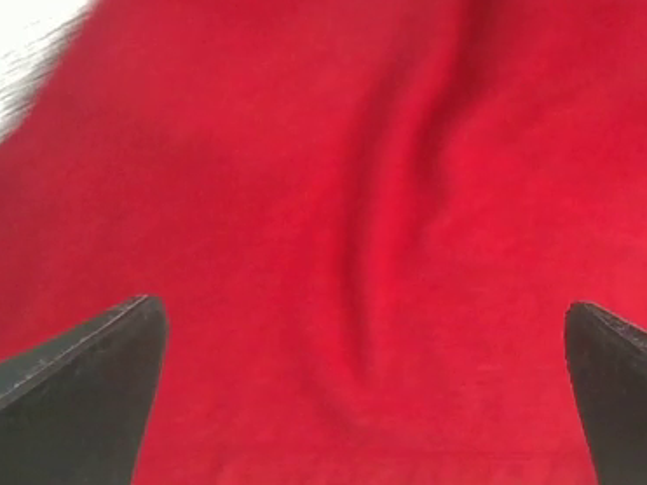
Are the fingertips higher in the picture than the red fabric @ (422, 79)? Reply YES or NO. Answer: NO.
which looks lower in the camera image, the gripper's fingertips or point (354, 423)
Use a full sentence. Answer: In the camera image, point (354, 423) appears lower than the gripper's fingertips.
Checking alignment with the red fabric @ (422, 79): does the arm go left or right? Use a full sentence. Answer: For alignment with the red fabric @ (422, 79), the direction of travel is right.
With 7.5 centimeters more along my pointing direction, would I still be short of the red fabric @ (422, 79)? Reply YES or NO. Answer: YES
